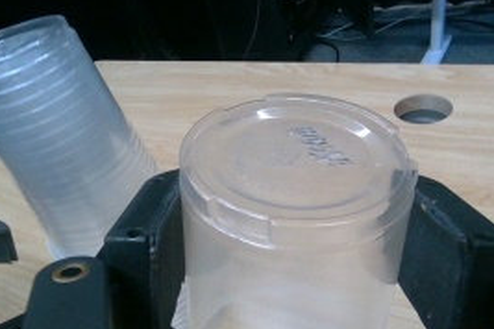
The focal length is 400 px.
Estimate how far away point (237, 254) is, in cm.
7.7
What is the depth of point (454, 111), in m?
0.351
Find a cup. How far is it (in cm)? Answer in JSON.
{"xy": [296, 176], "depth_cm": 8.2}
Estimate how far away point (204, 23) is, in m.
1.425
